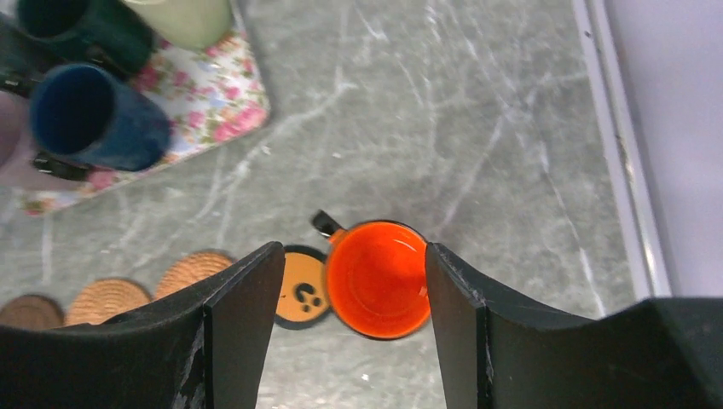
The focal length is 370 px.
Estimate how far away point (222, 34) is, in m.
0.409
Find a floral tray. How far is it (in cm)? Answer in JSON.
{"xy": [204, 85], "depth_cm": 41.1}
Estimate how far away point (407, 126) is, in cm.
38.4
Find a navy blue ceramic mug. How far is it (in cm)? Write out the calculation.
Pixel: (73, 108)
Edges: (73, 162), (123, 83)
Size in the image = √((123 - 73)² + (162 - 83)²) = 93 px
Real size ≈ 8.3 cm
Distance = focal length × real size / size in the image = 370 × 8.3 / 93 = 33.0 cm
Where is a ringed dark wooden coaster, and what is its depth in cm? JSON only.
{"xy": [31, 313], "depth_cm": 39.0}
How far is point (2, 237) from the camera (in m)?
0.414
